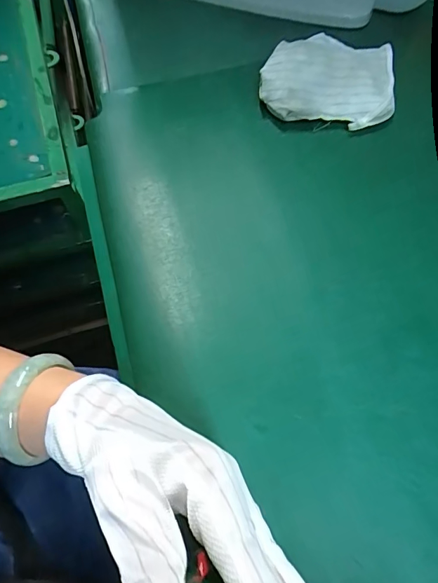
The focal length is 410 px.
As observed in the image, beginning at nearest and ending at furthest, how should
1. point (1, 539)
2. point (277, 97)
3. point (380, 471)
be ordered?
point (380, 471)
point (1, 539)
point (277, 97)

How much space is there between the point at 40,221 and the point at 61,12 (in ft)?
1.44

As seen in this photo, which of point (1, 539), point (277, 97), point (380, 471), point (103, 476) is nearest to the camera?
point (103, 476)

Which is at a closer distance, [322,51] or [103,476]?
[103,476]

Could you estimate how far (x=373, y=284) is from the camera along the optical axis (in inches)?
12.60

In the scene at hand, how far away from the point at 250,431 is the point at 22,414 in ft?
0.47

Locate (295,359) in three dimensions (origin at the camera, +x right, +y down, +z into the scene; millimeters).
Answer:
(54, 48, 291)

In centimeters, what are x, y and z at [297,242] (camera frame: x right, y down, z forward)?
(6.4, -3.9, 33.1)

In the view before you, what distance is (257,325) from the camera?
300mm

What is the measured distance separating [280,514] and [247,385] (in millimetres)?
81

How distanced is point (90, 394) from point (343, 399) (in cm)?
16.5

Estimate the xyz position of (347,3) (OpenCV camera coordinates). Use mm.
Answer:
(138, -310, 441)

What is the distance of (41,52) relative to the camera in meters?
0.60

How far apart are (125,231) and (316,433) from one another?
0.21m

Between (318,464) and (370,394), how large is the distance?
0.195 feet

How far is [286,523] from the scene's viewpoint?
253mm

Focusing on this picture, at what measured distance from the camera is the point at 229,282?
1.034 feet

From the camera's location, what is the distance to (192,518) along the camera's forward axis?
17.6cm

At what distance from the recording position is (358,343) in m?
0.30

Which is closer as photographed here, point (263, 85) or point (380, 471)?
point (380, 471)

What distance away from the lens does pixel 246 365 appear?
11.39 inches

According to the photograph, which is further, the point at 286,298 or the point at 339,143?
the point at 339,143

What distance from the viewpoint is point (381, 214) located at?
34.9 centimetres
